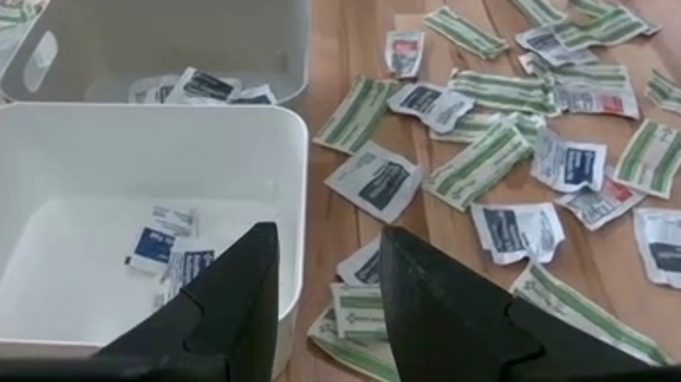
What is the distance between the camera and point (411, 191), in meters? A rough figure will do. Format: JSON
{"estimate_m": 0.37}
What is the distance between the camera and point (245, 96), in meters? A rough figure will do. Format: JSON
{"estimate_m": 0.42}
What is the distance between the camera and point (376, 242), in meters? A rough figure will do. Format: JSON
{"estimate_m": 0.35}
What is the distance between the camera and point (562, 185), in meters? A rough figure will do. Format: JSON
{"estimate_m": 0.38}
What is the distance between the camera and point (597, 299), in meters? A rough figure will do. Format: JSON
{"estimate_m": 0.33}
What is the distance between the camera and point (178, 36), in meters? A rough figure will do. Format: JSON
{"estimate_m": 0.42}
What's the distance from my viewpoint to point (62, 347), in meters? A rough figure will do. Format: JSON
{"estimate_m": 0.24}
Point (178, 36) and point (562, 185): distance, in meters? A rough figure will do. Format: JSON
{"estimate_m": 0.31}
